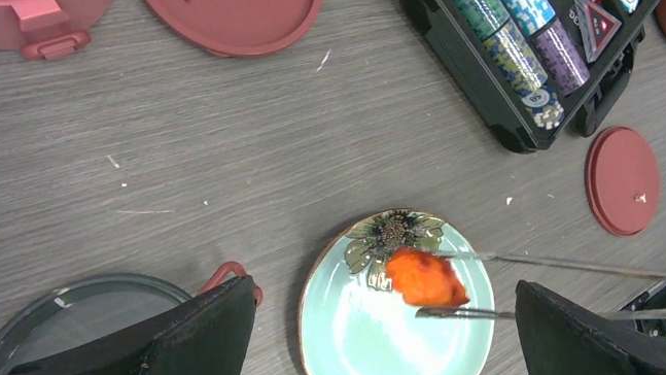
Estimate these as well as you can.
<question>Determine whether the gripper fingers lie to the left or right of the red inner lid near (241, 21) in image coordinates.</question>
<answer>right</answer>
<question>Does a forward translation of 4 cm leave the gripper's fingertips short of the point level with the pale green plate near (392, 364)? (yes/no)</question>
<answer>yes</answer>
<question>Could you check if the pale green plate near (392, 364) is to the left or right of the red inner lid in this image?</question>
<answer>right</answer>
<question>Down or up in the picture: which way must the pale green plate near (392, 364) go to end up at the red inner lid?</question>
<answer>up</answer>
